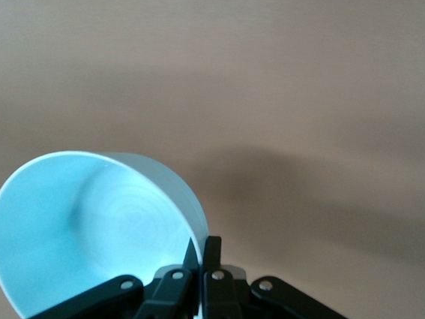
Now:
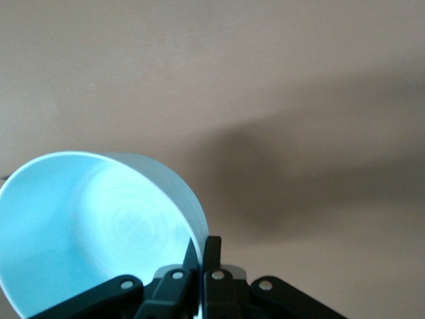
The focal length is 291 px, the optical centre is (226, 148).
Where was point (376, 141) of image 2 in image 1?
[89, 127]
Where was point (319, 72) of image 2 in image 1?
[60, 58]
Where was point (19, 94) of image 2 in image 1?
out of view
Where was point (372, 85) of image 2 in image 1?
[91, 83]
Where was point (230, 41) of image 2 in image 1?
[6, 7]
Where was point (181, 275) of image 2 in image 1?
on the gripper
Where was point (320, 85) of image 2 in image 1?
[60, 68]
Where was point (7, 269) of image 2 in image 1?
moved
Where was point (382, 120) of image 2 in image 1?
[94, 112]
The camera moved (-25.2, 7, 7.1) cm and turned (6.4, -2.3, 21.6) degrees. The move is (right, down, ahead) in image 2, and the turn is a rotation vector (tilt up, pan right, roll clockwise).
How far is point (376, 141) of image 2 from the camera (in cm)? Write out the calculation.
Same point in image 1: (89, 127)
Lens distortion: small
Corrected for the turn = (89, 127) rotated by (-6.4, 2.3, -21.6) degrees = (110, 208)
Parallax in x = 110 - 376 = -266 px
Pixels from centre = 110 - 226 = -116 px
Depth = (focal length * move right - pixels from centre * move ahead) / parallax = (291 * (-25.2) - (-116) * 7.1) / (-266) = (-7333.2 - (-823.6)) / (-266) = -6509.6 / (-266) = 24.5 cm
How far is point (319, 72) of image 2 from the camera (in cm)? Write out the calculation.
Same point in image 1: (60, 58)
Lens distortion: small
Corrected for the turn = (60, 58) rotated by (-6.4, 2.3, -21.6) degrees = (63, 155)
Parallax in x = 63 - 319 = -256 px
Pixels from centre = 63 - 226 = -163 px
Depth = (focal length * move right - pixels from centre * move ahead) / parallax = (291 * (-25.2) - (-163) * 7.1) / (-256) = (-7333.2 - (-1157.3)) / (-256) = -6175.9 / (-256) = 24.1 cm
